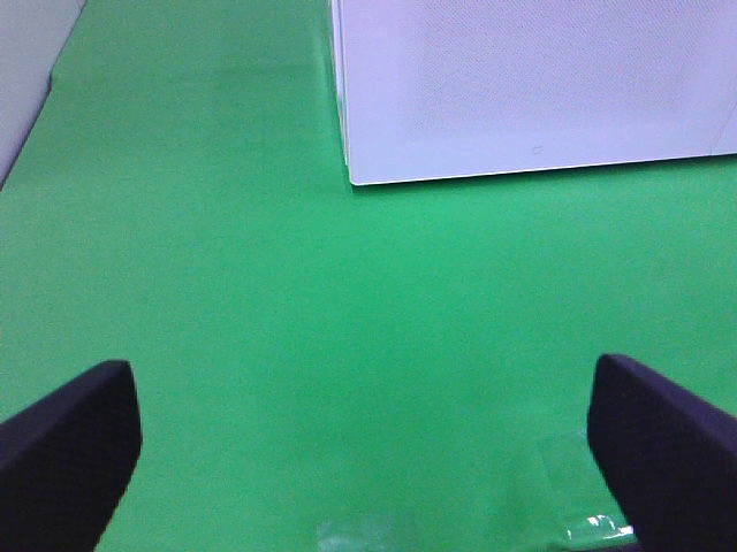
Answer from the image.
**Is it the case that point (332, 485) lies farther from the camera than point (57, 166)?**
no

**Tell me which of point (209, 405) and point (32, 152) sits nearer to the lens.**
point (209, 405)

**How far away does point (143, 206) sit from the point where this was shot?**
54.0 centimetres

